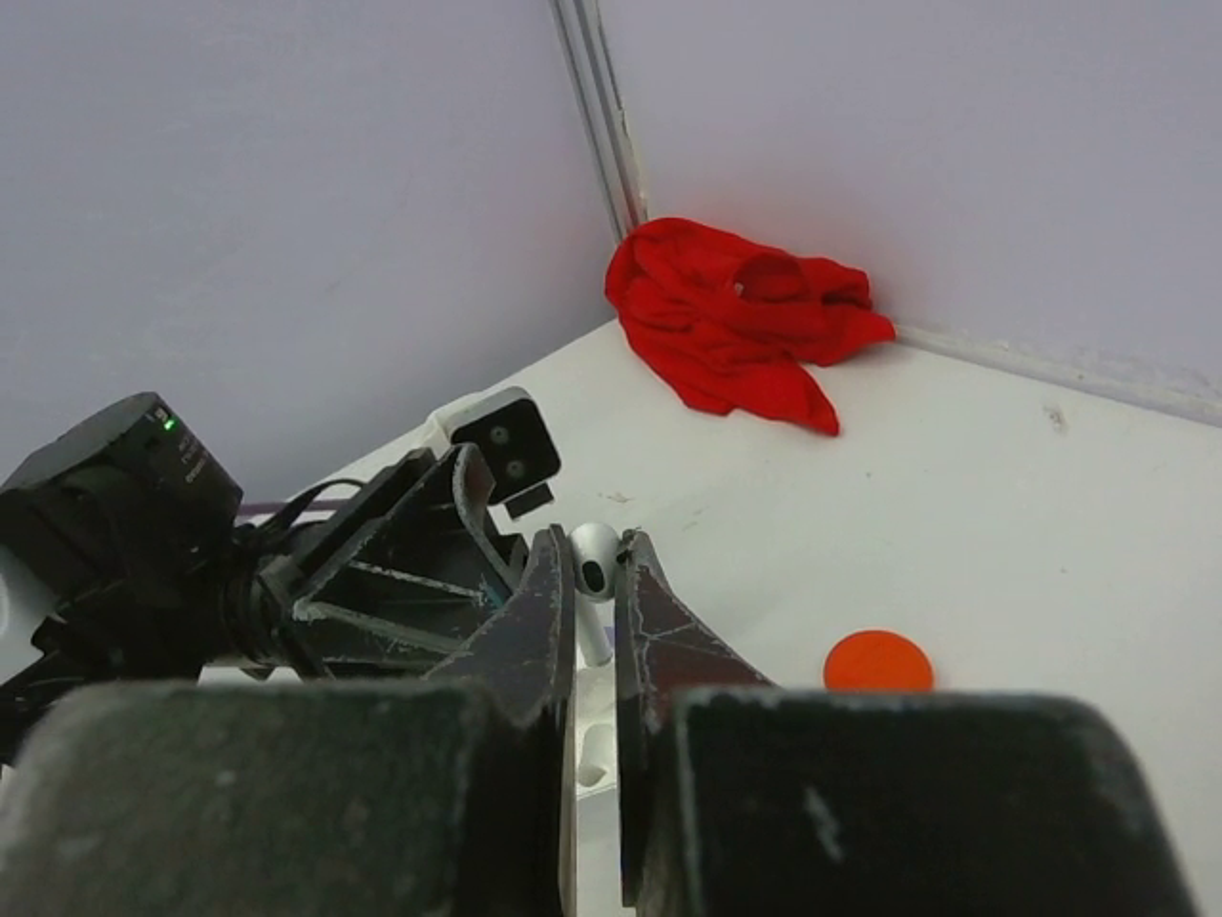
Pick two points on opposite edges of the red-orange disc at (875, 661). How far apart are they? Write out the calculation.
Physical size ≈ 4.6 cm
Edge pixels: (825, 661), (928, 661)
Size in the image = 928 - 825 = 103 px
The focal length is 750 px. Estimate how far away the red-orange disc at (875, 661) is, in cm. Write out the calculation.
Depth = focal length · physical size / size in the image = 750 · 4.6 / 103 = 33.5 cm
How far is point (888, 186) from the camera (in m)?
0.532
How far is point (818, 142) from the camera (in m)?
0.564
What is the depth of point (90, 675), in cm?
27.9
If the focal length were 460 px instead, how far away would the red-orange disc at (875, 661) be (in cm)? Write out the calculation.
Depth = focal length · physical size / size in the image = 460 · 4.6 / 103 = 20.5 cm
